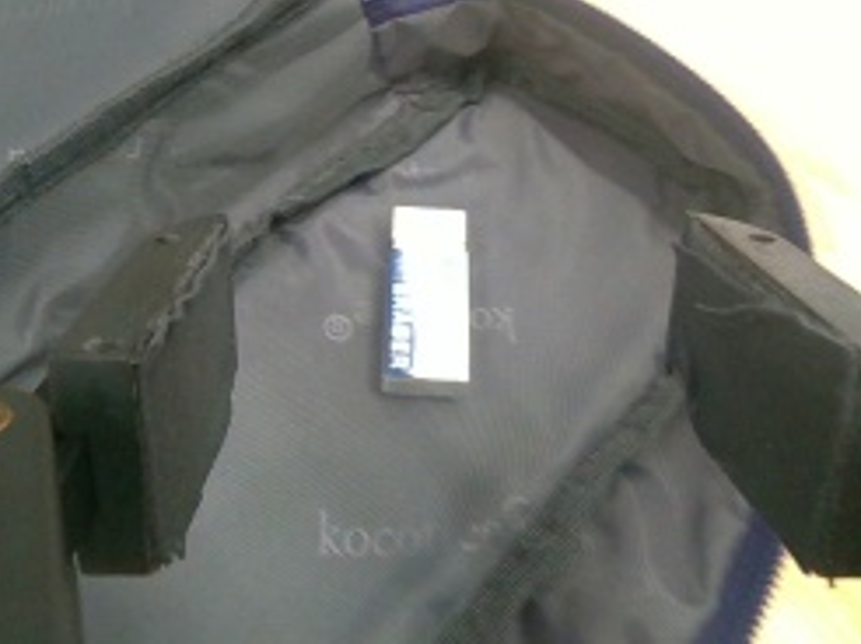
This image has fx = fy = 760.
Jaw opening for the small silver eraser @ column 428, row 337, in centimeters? around 1.7 centimeters
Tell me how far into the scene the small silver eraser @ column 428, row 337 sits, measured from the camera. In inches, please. around 6.5 inches
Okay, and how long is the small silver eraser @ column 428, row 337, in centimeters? around 4.4 centimeters
